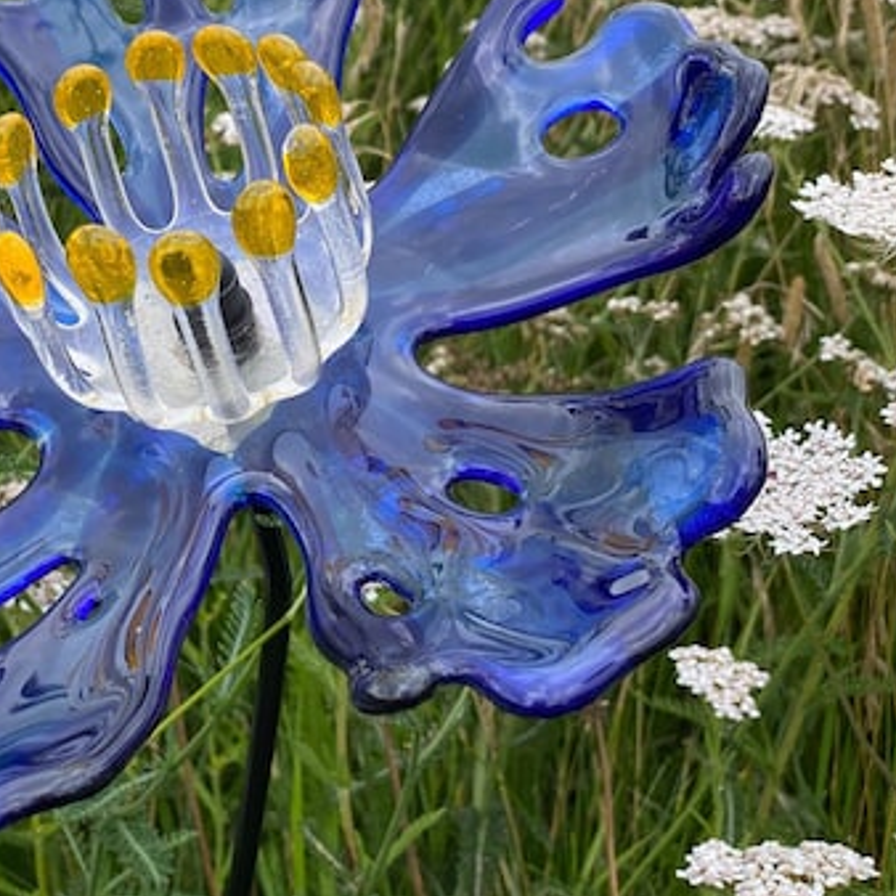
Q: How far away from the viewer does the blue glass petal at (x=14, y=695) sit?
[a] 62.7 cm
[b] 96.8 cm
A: a
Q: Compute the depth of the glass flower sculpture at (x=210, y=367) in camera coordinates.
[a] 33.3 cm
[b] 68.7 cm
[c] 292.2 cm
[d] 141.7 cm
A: b
